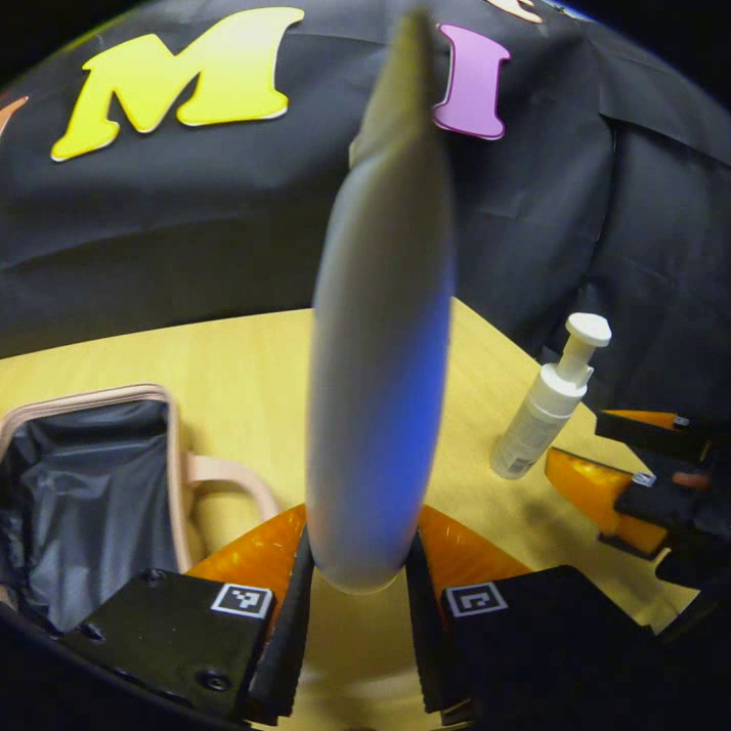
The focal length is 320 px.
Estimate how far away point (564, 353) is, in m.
0.208
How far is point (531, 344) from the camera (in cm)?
76.2
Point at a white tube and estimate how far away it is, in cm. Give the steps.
Location: (384, 292)
Edge pixels: (315, 295), (450, 308)
Apparent size = √((450 - 315)² + (308 - 295)²) = 136 px
Actual size ≈ 2.7 cm
Depth = focal length × actual size / apparent size = 320 × 2.7 / 136 = 6.4 cm
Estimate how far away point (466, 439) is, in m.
0.321
